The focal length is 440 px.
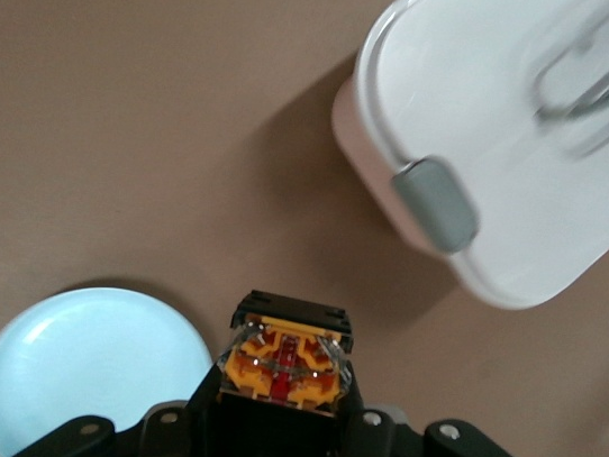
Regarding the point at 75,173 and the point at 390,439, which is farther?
the point at 75,173

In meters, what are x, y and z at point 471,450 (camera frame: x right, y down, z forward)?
(0.039, 0.053, 0.101)

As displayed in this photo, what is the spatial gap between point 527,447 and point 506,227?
36.7 centimetres

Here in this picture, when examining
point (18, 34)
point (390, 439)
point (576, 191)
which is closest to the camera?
point (390, 439)

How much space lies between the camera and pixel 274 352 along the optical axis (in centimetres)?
12.2

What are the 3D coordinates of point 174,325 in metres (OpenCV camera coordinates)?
(-0.115, 0.086, 0.385)

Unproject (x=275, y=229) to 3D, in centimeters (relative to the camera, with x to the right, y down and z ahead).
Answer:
(-2.7, 0.1, 41.3)

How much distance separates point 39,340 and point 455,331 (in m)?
0.403

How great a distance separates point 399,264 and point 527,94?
0.685 ft

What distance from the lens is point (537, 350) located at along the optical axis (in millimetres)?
504

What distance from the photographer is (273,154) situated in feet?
1.330

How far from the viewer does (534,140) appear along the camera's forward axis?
29.6 cm

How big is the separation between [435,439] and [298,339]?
0.043 metres

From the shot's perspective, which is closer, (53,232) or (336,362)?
(336,362)

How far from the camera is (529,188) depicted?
0.978 feet

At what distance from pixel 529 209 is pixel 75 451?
0.974 ft

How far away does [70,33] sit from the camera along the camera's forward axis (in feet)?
1.165

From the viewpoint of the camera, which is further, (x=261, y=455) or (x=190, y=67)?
(x=190, y=67)

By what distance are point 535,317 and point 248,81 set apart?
410 millimetres

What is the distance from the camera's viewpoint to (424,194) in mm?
275

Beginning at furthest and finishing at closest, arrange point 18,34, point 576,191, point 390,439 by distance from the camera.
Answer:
point 18,34, point 576,191, point 390,439

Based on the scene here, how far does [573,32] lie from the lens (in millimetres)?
298

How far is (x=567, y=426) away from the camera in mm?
527
